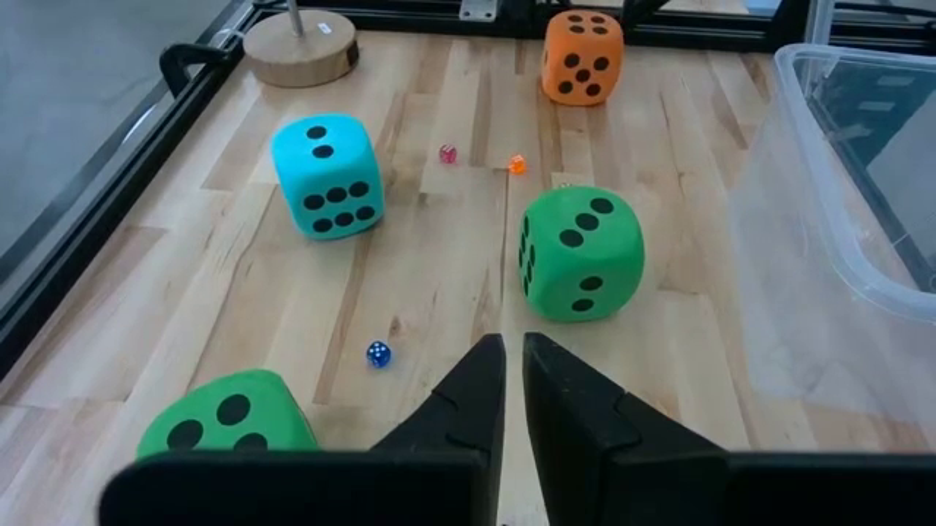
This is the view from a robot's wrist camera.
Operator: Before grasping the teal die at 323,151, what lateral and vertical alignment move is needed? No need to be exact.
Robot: 133 mm left, 12 mm up
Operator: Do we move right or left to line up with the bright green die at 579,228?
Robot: right
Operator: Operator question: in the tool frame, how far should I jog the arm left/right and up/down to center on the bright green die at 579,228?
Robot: 65 mm right, 34 mm down
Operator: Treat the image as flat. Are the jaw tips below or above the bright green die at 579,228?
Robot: below
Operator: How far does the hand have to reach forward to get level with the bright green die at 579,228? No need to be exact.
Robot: 230 mm
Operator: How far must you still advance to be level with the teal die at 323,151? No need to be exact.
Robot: 299 mm
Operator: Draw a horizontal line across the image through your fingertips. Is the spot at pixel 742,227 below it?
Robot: no
